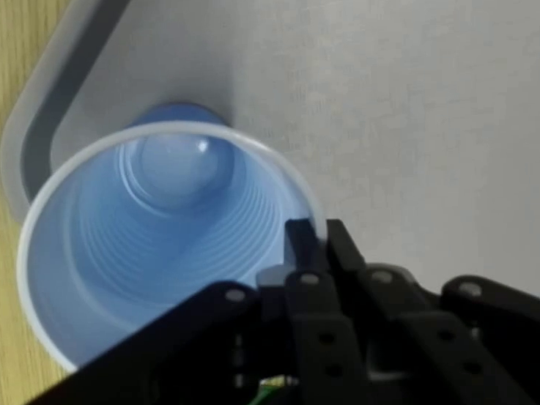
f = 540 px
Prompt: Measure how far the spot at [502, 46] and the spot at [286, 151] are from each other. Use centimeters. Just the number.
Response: 11.3

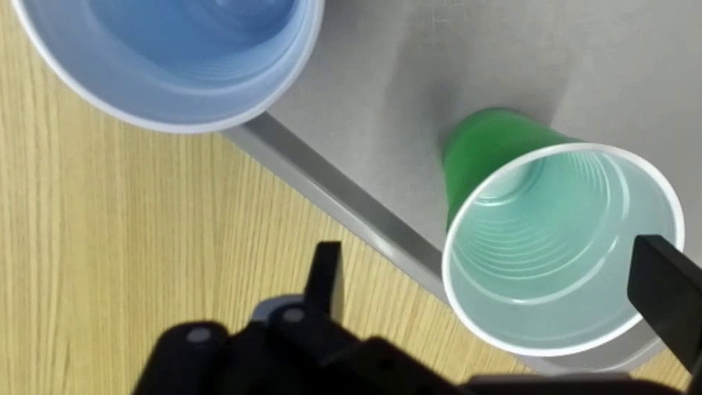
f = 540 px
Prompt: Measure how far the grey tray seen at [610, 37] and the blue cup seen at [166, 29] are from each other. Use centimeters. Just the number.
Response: 22.3

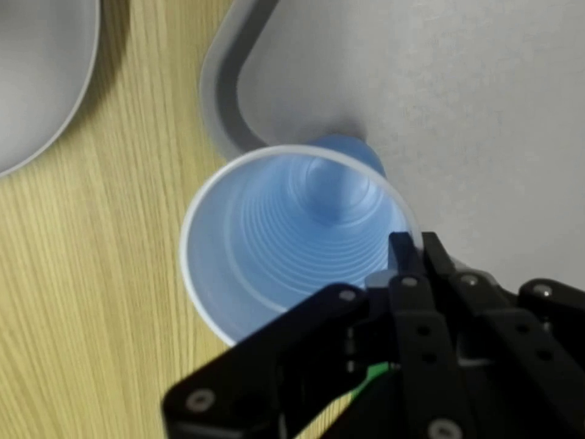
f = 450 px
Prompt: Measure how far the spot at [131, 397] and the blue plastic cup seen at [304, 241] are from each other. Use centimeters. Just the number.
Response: 26.1

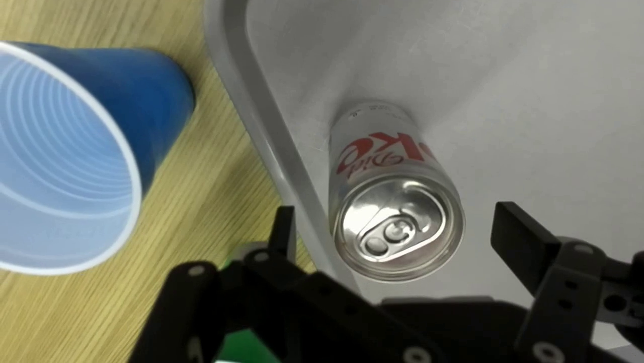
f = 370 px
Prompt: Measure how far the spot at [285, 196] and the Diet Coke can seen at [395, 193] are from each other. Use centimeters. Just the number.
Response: 11.9

